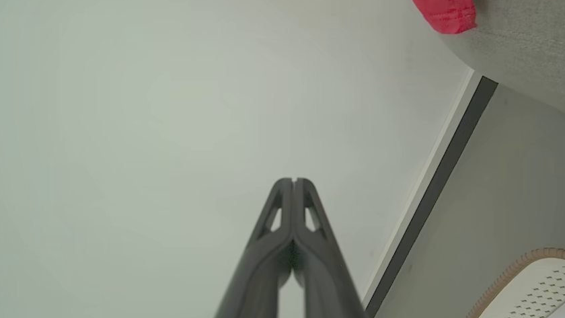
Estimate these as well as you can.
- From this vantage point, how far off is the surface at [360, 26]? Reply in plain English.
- The camera is separated from the surface at [360, 26] by 594 millimetres.
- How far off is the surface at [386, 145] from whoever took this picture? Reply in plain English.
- The surface at [386, 145] sits 694 millimetres from the camera.
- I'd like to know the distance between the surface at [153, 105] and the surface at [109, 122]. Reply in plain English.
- Measured in 3D, the distance from the surface at [153, 105] to the surface at [109, 122] is 96 millimetres.
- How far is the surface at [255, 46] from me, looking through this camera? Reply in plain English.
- From the viewpoint of this photo, the surface at [255, 46] is 606 millimetres away.
